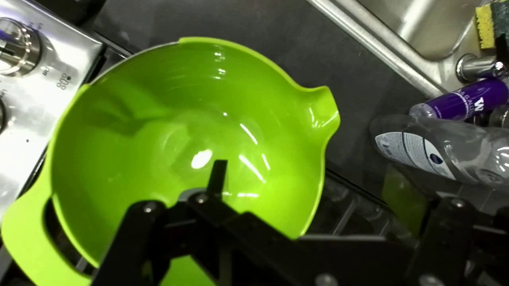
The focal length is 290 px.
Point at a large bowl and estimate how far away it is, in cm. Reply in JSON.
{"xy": [181, 127], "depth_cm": 26.8}
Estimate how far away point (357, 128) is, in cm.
45.0
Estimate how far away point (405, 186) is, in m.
0.140
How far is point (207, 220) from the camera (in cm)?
10.1
